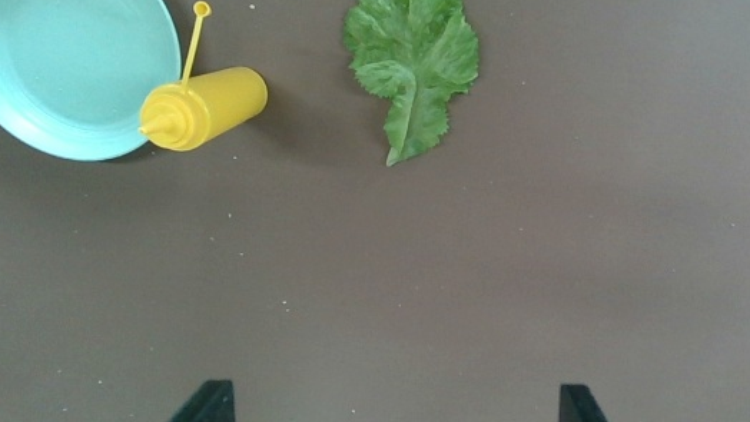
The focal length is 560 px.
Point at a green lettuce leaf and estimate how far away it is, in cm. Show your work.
Position in the image: (411, 62)
Edges: (359, 84), (477, 39)
Apparent size = √((477 − 359)² + (84 − 39)²) = 126 px
Physical size ≈ 11.1 cm
Depth = focal length × physical size / apparent size = 560 × 11.1 / 126 = 49.3 cm
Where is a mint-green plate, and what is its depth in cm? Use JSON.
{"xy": [63, 36], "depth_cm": 49.5}
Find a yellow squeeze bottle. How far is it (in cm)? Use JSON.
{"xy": [206, 109], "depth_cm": 38.3}
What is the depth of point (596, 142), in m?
0.527
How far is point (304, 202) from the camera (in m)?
0.548
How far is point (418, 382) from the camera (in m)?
0.610
